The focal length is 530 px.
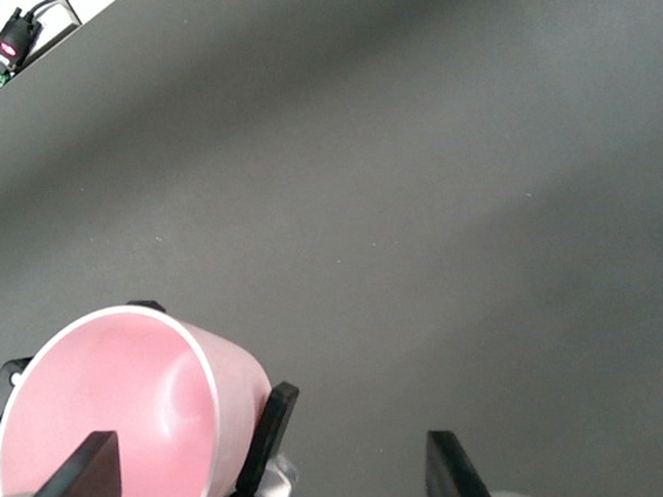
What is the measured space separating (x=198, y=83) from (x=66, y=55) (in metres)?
0.160

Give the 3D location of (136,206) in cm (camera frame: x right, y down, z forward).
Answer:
(-22.5, -4.8, 60.1)

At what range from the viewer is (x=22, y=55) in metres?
0.591

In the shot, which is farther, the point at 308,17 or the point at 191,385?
the point at 308,17

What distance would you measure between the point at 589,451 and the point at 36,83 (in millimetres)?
745

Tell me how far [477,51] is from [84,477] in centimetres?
52.9

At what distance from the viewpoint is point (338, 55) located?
557 mm

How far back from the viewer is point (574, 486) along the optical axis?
0.593 m

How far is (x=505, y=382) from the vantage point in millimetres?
585

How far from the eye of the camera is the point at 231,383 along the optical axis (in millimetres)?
163

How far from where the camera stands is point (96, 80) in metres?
0.586

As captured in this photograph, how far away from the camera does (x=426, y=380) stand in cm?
59.4

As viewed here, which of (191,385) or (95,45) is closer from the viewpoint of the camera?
(191,385)

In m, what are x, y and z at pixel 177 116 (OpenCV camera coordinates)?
(-0.171, -0.147, 0.582)

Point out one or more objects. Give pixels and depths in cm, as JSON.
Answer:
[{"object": "pink cup", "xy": [135, 438], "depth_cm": 20.0}]

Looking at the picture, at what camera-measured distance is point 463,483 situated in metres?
0.121

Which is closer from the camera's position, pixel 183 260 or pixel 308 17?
pixel 308 17

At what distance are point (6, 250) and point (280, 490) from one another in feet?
1.937
